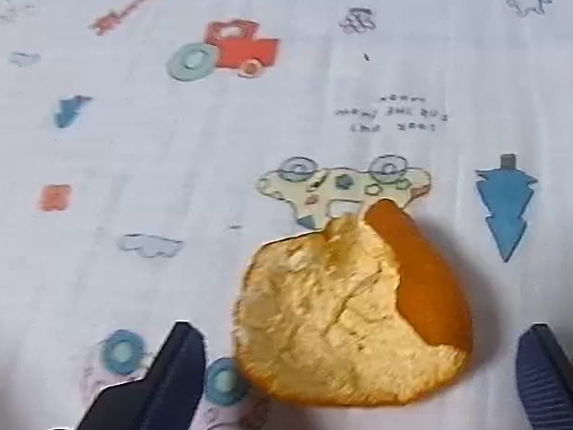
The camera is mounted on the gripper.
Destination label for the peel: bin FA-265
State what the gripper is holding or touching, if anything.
Nothing; the gripper is open
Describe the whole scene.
A piece of orange peel lies with its pale inner side showing on a white surface printed with colorful cartoon vehicles, a blue tree and other small drawings. Two dark gripper fingers reach in from the bottom left and right edges.
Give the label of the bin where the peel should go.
The peel should go in bin FA-265.
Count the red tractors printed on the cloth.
There is one red tractor printed on the cloth.
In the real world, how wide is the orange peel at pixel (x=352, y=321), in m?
0.049
